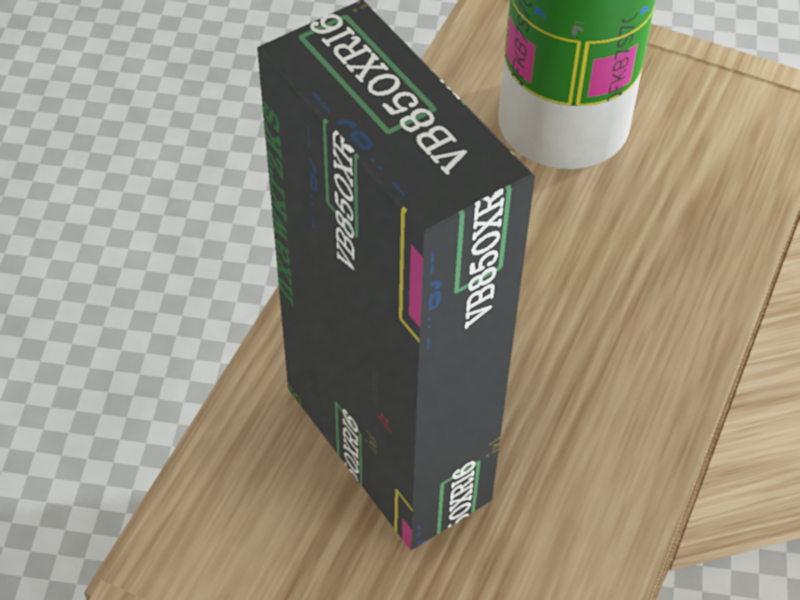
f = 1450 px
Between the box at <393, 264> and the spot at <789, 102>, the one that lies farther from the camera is the spot at <789, 102>.
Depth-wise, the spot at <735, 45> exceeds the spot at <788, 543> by 319 mm.
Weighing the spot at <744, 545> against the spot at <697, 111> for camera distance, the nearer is the spot at <697, 111>.
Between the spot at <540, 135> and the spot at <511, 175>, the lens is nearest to the spot at <511, 175>.
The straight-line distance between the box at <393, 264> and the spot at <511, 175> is 44 mm.
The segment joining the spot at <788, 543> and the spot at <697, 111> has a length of 534 mm.
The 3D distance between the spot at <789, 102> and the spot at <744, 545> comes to 499 mm.
